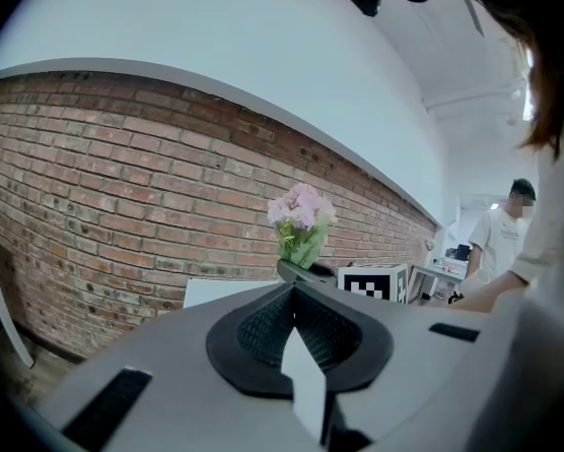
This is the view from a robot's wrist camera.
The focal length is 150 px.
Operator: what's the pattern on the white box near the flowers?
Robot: black and white checkered squares
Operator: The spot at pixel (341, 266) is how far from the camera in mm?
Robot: About 904 mm.
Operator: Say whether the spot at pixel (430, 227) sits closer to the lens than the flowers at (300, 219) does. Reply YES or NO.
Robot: NO
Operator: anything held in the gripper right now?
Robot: nothing visible between the jaws
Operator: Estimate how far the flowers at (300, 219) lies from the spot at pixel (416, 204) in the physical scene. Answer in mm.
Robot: About 1602 mm apart.
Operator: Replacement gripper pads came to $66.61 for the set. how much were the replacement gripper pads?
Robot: The set of pads cost $66.61.
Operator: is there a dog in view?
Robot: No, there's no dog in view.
